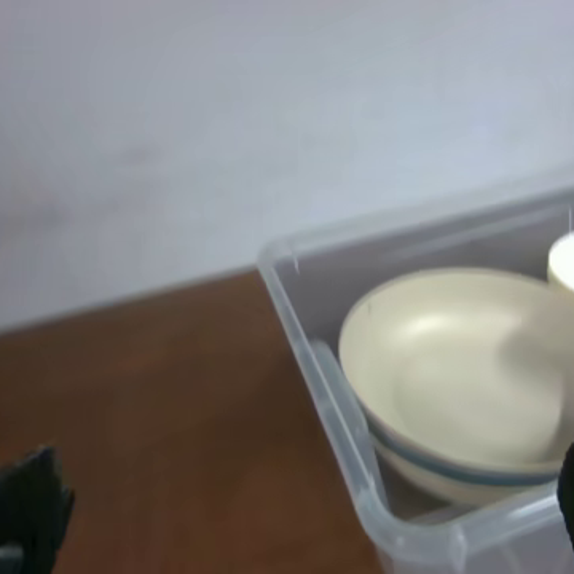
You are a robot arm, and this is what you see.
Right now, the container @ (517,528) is 5.6 in from the gripper tips.
